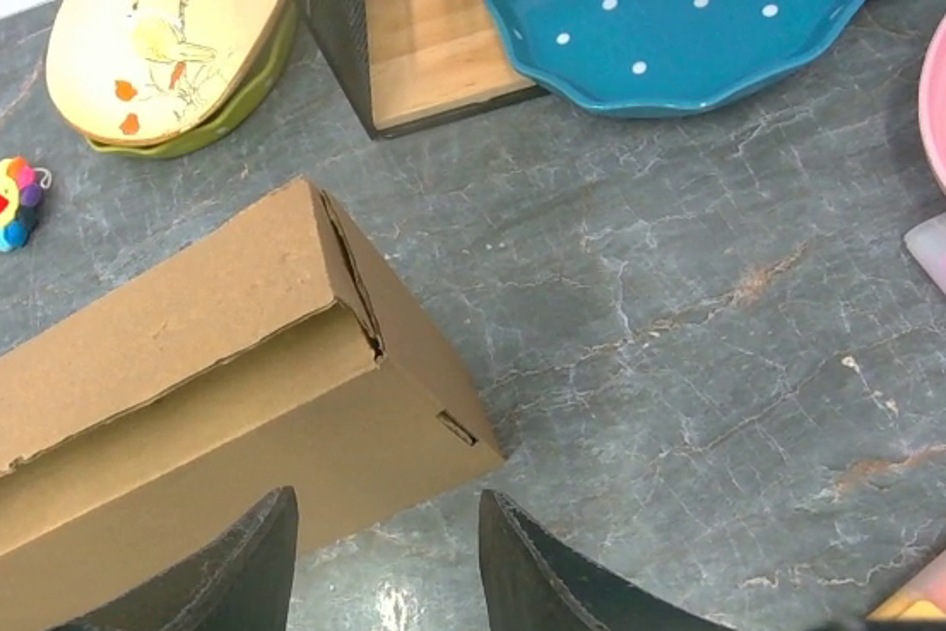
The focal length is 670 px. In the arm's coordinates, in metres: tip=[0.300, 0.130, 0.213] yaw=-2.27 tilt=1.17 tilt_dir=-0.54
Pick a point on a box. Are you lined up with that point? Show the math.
Box: at (416, 64)
Where the gripper would land if lowered vertically: (528, 559)
Gap right in the image ≈ -0.046 m
Gap up in the image ≈ 0.293 m
Image right, in the arm's axes = (cos(yaw), sin(yaw)) = (cos(-2.27), sin(-2.27)) = (-0.644, -0.765)
Image up, in the arm's axes = (-sin(yaw), cos(yaw)) = (0.765, -0.644)
Move = gap right × image right + gap up × image up = -0.046 × (-0.644, -0.765) + 0.293 × (0.765, -0.644) = (0.254, -0.154) m
New position = tip + move = (0.300, 0.130) + (0.254, -0.154) = (0.554, -0.024) m
Length of the move = √(0.254² + (-0.154)²) = 0.297 m
Lined up (within 0.02 m)? 0.297 ≥ 0.02, so no
